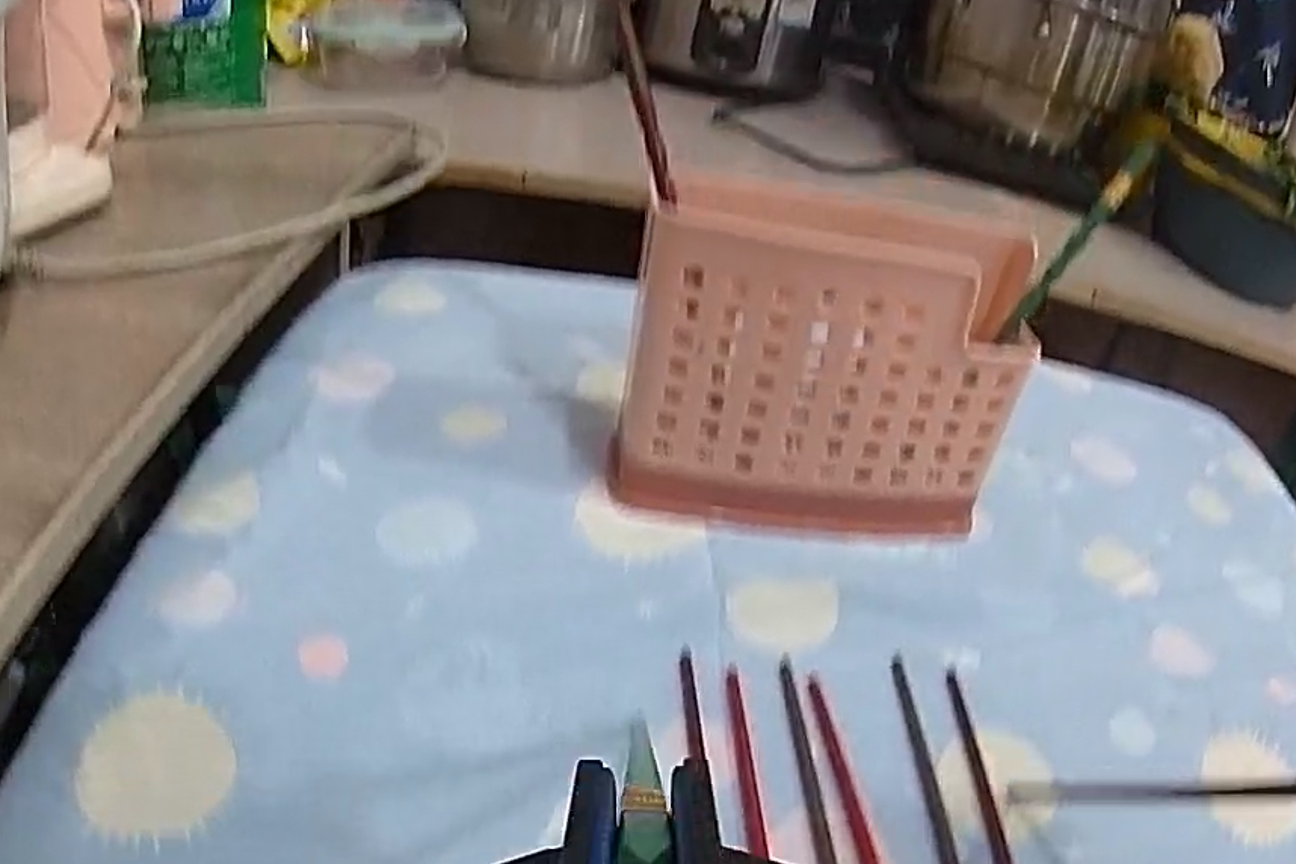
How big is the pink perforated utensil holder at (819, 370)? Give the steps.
True size ≈ 15.7 cm
Opposite edges: (808, 529), (852, 199)
Apparent size = √((852 - 808)² + (529 - 199)²) = 333 px
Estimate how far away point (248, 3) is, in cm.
63.1
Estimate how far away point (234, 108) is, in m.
0.648
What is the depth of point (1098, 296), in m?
0.698
